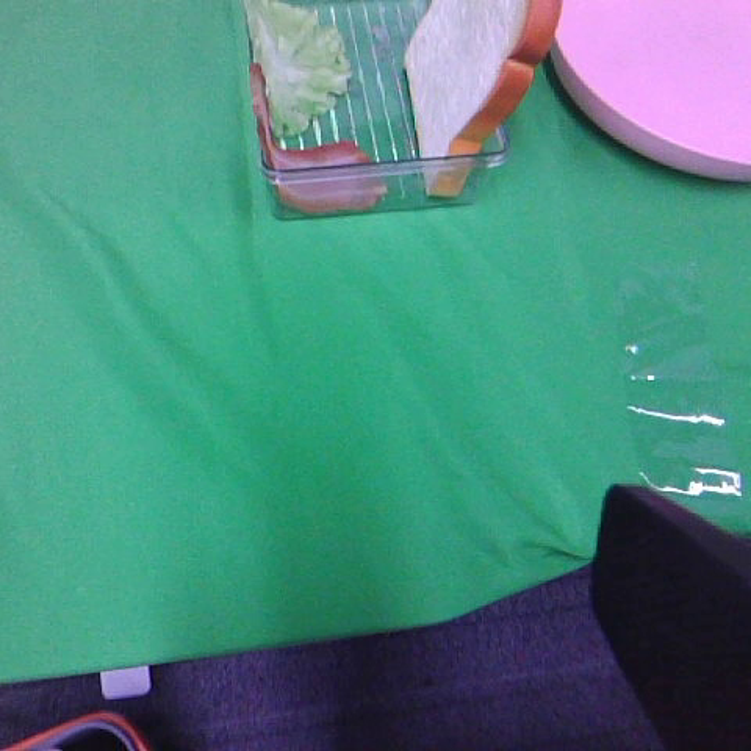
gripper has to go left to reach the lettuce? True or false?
false
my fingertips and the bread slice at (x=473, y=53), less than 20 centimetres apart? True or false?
false
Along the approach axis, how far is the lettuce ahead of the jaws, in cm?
approximately 42.0 centimetres
